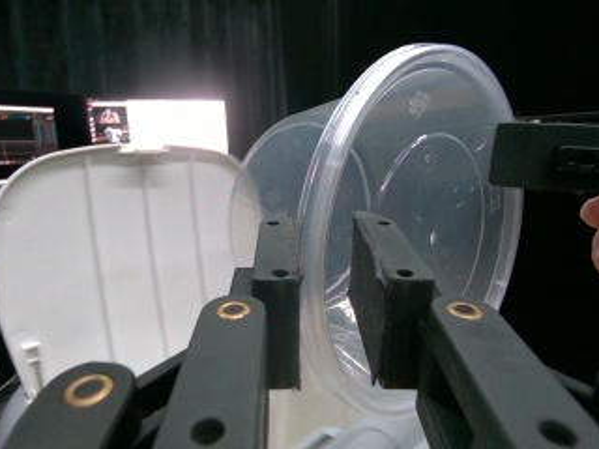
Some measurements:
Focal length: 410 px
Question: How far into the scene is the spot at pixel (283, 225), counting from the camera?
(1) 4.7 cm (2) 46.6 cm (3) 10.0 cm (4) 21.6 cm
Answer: (3)

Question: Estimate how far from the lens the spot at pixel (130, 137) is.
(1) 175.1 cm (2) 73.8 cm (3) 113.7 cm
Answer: (1)

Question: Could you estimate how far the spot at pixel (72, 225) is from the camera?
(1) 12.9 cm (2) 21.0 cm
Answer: (2)

